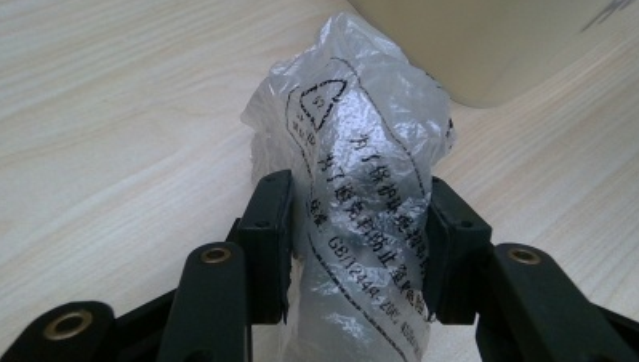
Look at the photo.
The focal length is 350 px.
Pick the nearer of point (567, 90) and the tub located at (479, 39). Tell me briefly.
=> The tub located at (479, 39) is closer to the camera.
Pick the nearer of the plastic bag located at (357, 173) and point (612, 172). Tell me briefly.
=> The plastic bag located at (357, 173) is closer to the camera.
Pick the nearer of point (128, 180) and point (266, 321). Tell me briefly.
=> Point (266, 321) is closer to the camera.
Pick the nearer of point (176, 111) and point (127, 322). Tell me briefly.
=> Point (127, 322) is closer to the camera.
In this picture, how far from the camera is point (553, 66)? Tell me briefly.
=> Depth: 0.167 m.
